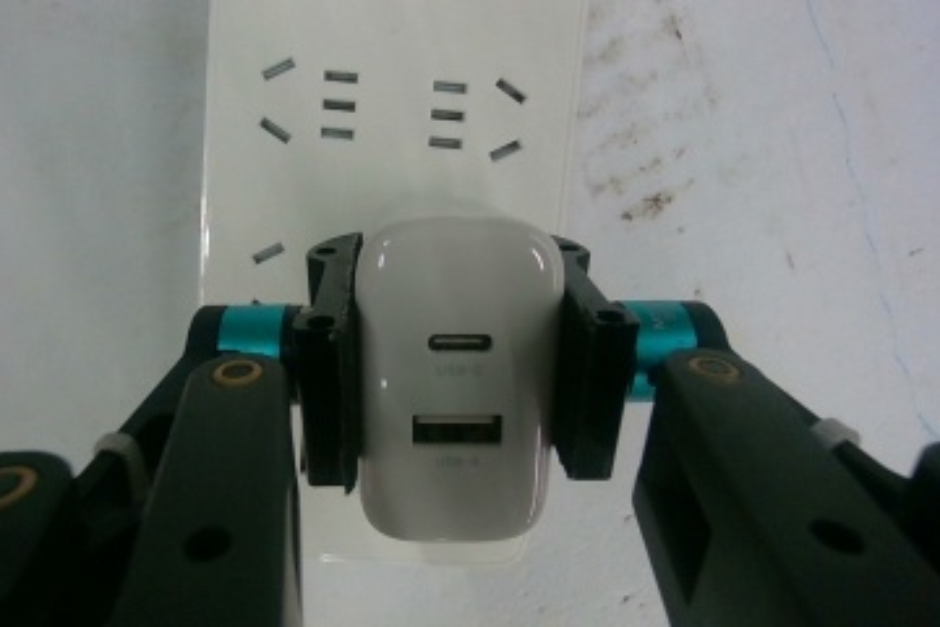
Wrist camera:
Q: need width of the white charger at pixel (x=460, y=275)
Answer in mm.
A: 32 millimetres
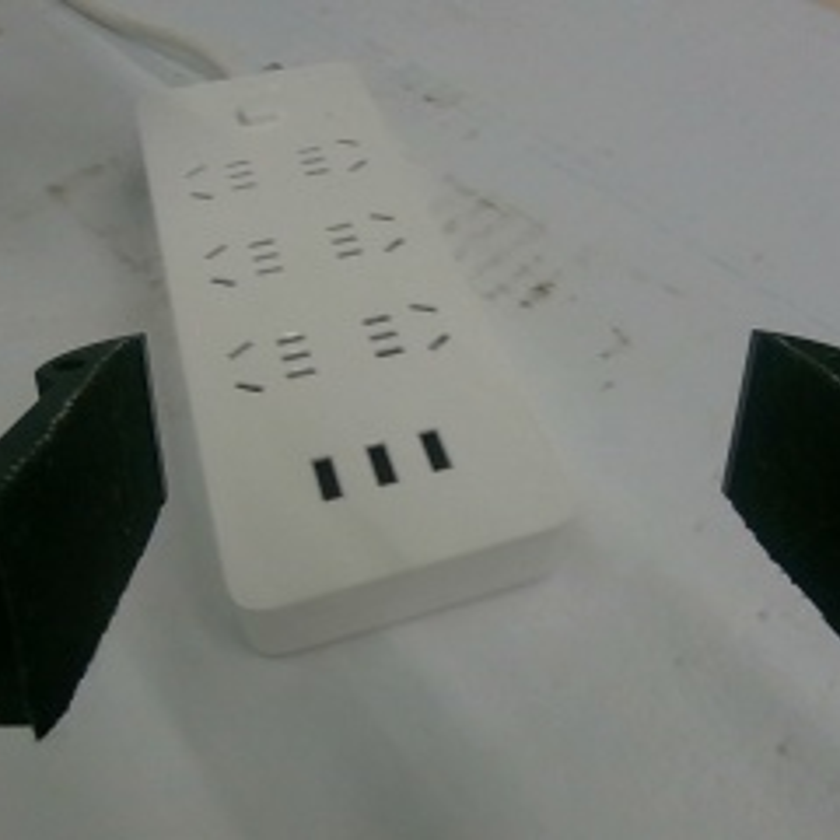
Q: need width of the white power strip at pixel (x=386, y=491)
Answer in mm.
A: 84 millimetres
